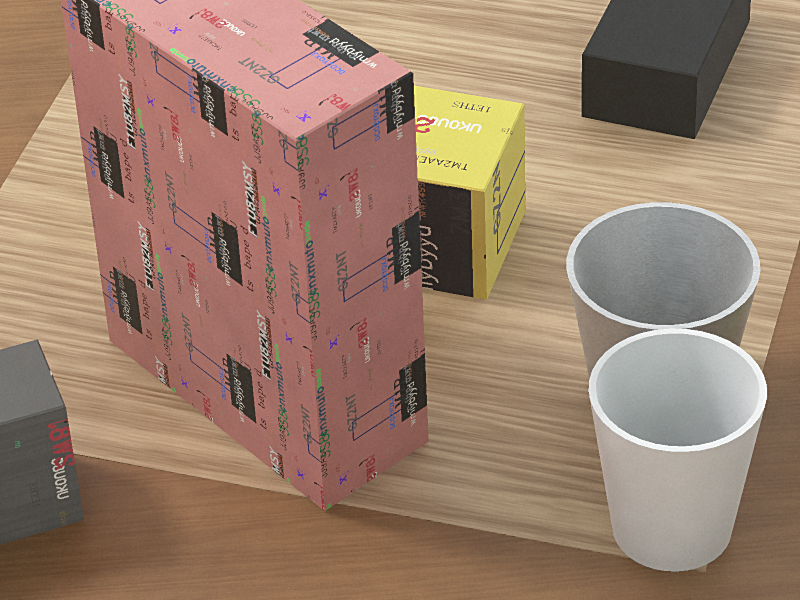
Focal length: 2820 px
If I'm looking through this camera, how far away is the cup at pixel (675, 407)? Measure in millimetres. Depth: 1217mm.
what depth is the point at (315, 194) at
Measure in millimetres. 1125mm, roughly.
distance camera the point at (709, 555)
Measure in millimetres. About 1205mm from the camera.
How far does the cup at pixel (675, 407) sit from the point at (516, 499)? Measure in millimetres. I'd say 83mm.
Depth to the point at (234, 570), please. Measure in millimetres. Its depth is about 1217mm.
